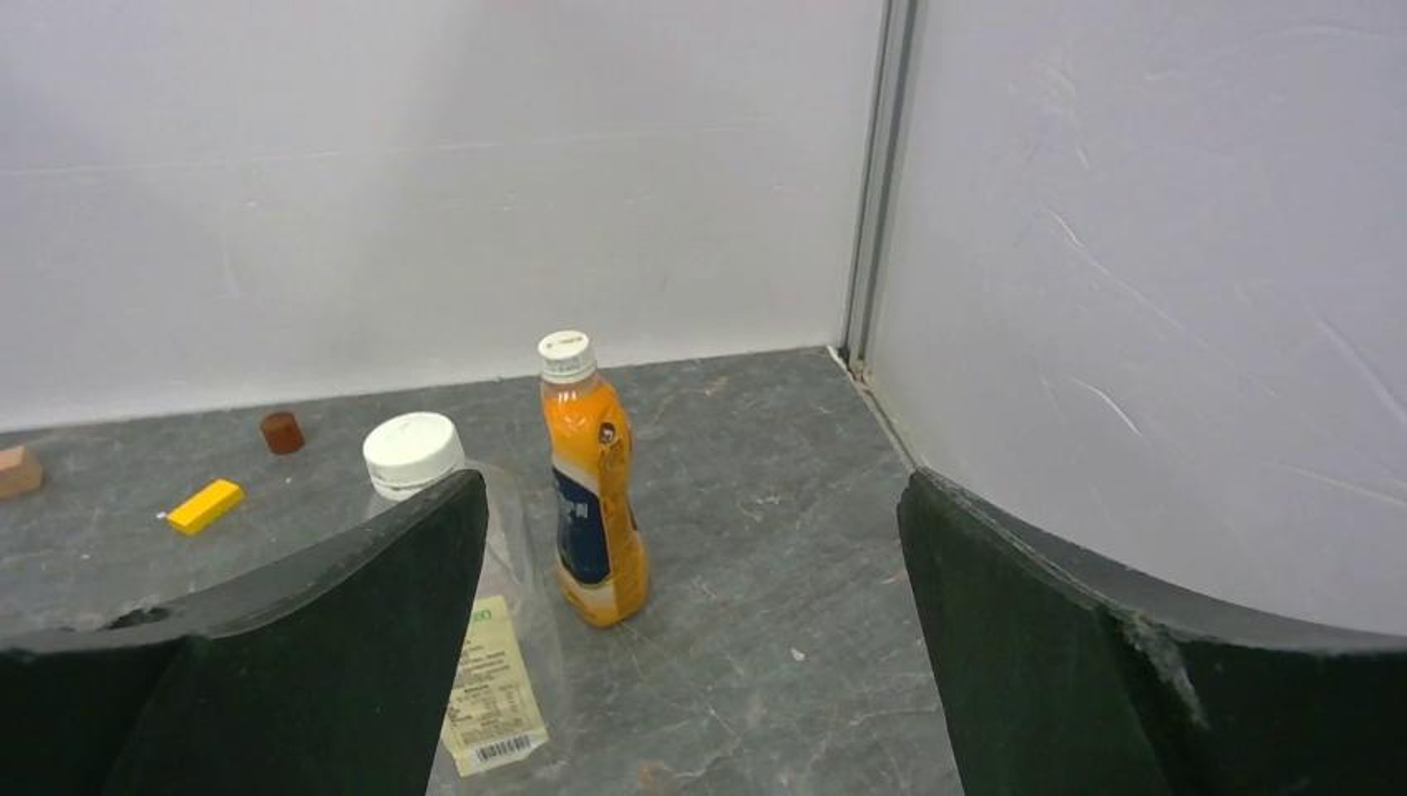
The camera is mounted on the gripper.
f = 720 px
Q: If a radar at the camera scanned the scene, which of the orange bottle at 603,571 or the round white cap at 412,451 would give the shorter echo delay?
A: the round white cap
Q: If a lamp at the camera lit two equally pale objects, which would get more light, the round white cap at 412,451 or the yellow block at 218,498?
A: the round white cap
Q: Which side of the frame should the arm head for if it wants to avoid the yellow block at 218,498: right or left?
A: right
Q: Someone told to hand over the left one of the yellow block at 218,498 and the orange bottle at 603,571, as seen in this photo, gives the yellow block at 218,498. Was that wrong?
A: no
